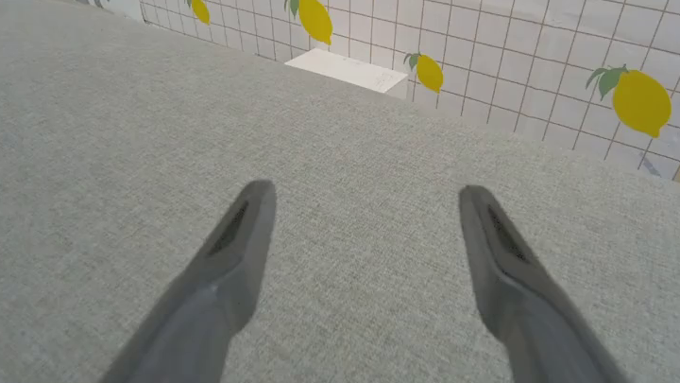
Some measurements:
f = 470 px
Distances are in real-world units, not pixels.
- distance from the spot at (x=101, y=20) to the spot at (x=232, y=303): 0.441 meters
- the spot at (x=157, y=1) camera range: 1.149 meters
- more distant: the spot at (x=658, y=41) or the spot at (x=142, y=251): The spot at (x=658, y=41)
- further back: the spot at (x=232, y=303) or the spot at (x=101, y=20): The spot at (x=101, y=20)
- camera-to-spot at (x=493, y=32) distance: 0.724 meters
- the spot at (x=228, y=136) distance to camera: 0.255 meters
